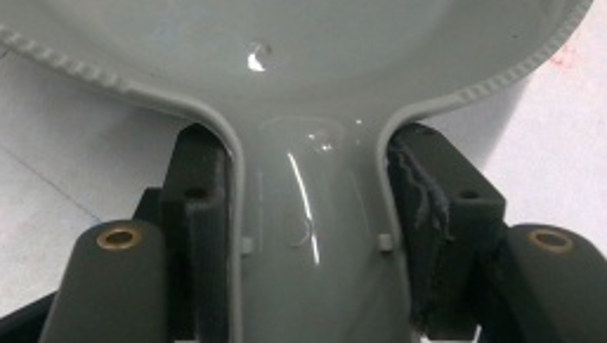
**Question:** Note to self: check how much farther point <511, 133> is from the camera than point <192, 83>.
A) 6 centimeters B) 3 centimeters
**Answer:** B

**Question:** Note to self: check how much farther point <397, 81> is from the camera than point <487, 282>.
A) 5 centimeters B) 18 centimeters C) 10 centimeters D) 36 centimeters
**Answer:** A

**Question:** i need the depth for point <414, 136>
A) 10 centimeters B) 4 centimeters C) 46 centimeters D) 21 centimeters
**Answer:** A

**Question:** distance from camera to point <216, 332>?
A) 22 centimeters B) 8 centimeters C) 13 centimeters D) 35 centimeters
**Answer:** B

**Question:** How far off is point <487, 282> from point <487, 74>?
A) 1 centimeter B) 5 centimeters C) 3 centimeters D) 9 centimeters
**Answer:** B

